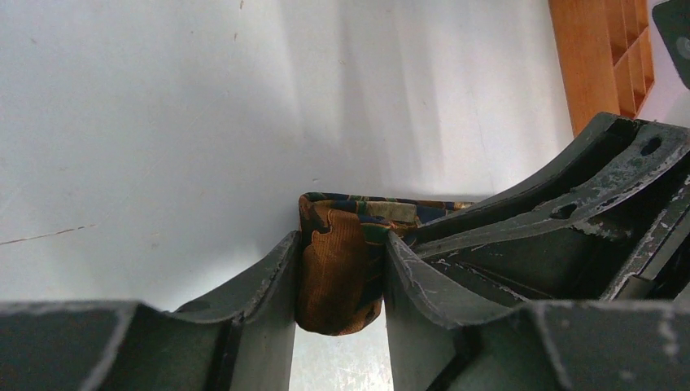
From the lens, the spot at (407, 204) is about 198 mm away.
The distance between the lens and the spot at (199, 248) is 135 mm.
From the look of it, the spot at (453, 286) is 86 mm from the camera.
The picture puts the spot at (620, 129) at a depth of 146 mm.
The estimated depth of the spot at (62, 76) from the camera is 108 mm.
